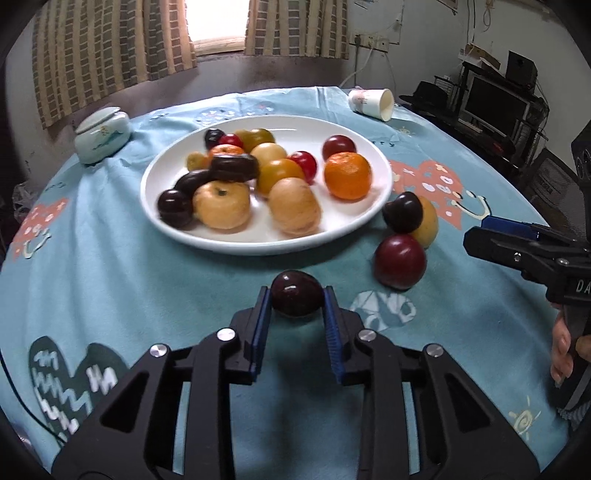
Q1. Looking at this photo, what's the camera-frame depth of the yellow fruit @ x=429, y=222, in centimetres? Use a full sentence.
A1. The estimated depth of the yellow fruit @ x=429, y=222 from the camera is 14.8 cm.

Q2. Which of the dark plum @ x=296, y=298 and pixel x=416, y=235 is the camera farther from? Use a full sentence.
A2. Comparing the dark plum @ x=296, y=298 with pixel x=416, y=235, the object at greater depth is pixel x=416, y=235.

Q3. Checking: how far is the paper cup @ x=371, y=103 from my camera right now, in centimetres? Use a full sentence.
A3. The camera is separated from the paper cup @ x=371, y=103 by 38.3 cm.

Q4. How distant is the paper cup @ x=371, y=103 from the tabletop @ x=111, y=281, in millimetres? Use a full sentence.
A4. The vector from the tabletop @ x=111, y=281 to the paper cup @ x=371, y=103 has a length of 493 mm.

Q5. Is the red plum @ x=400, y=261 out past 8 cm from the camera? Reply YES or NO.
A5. YES

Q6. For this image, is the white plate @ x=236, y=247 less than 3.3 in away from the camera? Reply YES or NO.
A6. NO

